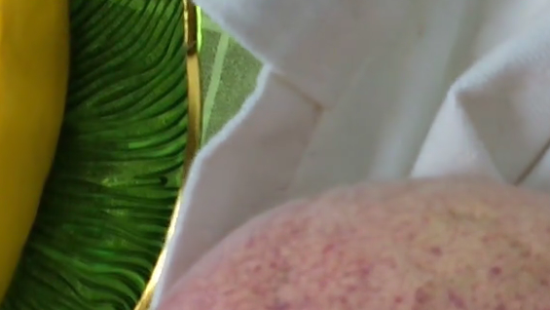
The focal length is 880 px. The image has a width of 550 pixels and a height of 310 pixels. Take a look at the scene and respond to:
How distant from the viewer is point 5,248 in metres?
0.256

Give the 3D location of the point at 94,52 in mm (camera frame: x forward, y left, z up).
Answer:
(260, 50, 29)

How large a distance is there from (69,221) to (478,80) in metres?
0.146

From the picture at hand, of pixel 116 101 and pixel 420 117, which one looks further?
pixel 116 101

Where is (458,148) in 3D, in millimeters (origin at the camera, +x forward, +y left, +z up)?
(167, -35, 1)

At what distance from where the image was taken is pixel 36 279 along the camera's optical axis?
0.895 feet

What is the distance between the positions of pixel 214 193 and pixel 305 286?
0.052 meters

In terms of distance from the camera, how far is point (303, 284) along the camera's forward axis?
0.342ft

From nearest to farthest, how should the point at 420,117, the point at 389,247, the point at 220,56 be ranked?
the point at 389,247
the point at 420,117
the point at 220,56

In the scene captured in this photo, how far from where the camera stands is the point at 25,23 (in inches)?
9.47

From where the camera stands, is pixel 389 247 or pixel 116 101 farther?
pixel 116 101

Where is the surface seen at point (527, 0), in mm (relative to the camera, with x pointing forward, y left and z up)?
(177, -51, 31)

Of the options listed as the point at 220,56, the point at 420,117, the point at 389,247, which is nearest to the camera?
the point at 389,247

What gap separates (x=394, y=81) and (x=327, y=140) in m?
0.019

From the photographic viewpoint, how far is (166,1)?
248 mm

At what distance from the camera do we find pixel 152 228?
25.0 centimetres

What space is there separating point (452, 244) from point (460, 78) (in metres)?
0.070

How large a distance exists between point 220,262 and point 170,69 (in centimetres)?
13.9

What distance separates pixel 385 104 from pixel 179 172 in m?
0.088

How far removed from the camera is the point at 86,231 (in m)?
0.265

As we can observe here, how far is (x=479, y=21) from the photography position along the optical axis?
17.9 centimetres

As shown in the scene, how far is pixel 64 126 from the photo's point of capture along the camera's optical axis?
26.9cm
